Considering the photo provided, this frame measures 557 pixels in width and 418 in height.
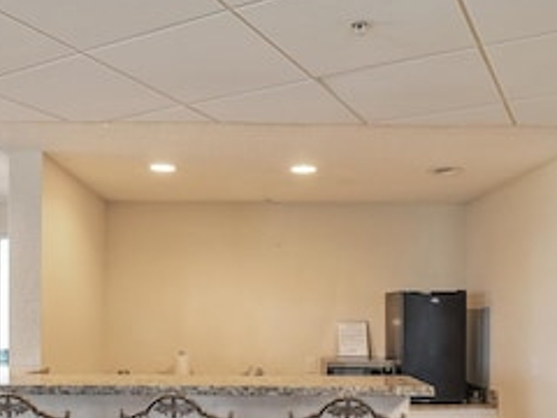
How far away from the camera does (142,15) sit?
2.03 m

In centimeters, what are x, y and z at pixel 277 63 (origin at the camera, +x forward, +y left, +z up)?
(241, 2, 52)

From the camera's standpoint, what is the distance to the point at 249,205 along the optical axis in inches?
200

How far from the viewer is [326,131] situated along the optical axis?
10.5 feet

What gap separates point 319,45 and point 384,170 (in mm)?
1829

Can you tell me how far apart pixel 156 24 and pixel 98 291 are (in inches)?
117

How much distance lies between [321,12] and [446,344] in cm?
311

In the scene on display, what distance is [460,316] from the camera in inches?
176

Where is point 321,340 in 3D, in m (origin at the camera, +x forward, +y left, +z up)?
(4.87, -0.35, -1.15)

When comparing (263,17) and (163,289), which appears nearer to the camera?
(263,17)

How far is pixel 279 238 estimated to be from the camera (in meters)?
5.04

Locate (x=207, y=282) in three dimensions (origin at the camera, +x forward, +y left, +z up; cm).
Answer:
(493, 62, -67)

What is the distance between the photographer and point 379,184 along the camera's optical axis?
4.37 metres

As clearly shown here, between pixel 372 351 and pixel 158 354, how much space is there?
182 centimetres

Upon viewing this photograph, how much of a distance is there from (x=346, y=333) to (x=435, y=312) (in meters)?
0.77

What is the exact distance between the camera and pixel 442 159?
3.72 metres

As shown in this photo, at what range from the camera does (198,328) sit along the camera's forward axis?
4846 millimetres

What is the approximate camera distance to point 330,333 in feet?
16.0

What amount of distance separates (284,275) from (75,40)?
312cm
